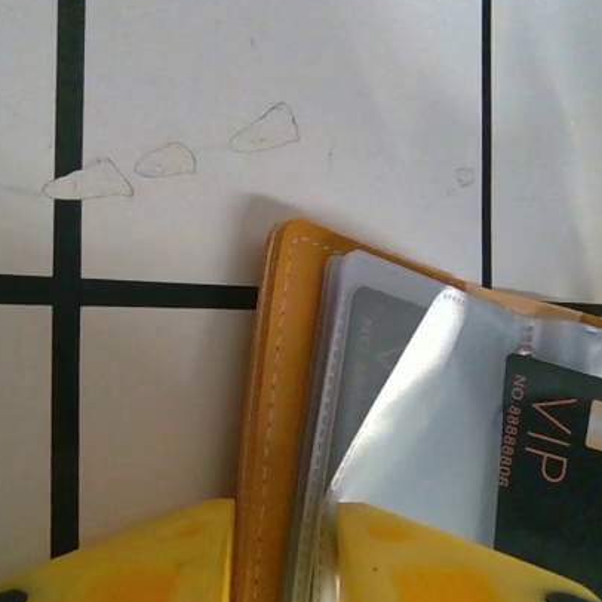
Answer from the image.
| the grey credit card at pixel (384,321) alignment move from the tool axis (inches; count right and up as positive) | (0.7, 1.1) |
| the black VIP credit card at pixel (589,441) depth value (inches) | 4.9 |
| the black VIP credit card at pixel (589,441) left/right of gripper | right |
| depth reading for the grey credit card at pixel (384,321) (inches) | 4.0 |
